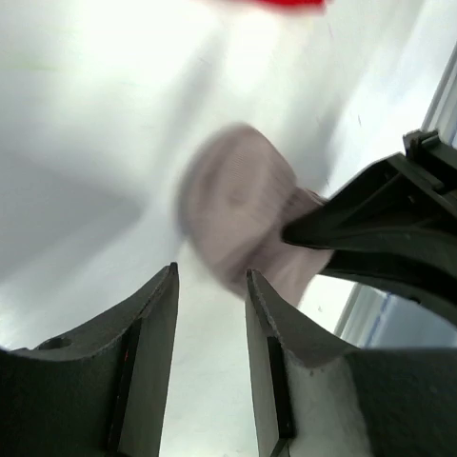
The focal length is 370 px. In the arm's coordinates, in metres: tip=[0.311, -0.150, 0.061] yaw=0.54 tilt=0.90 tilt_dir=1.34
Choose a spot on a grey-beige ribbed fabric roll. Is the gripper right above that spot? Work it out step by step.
Grey-beige ribbed fabric roll: at (241, 194)
Where the gripper would land: (143, 242)
Gap right in the picture ≈ 0.066 m
Gap up in the picture ≈ 0.017 m
Picture right, in the arm's axes = (cos(yaw), sin(yaw)) = (cos(0.54), sin(0.54)) = (0.858, 0.514)
Picture up, in the arm's axes = (-sin(yaw), cos(yaw)) = (-0.514, 0.858)
Move = gap right × picture right + gap up × picture up = 0.066 × (0.858, 0.514) + 0.017 × (-0.514, 0.858) = (0.048, 0.049) m
Goal = tip + move = (0.311, -0.150) + (0.048, 0.049) = (0.359, -0.101) m
Distance to move = √(0.048² + 0.049²) = 0.069 m
Lined up (within 0.02 m)? 0.069 ≥ 0.02, so no
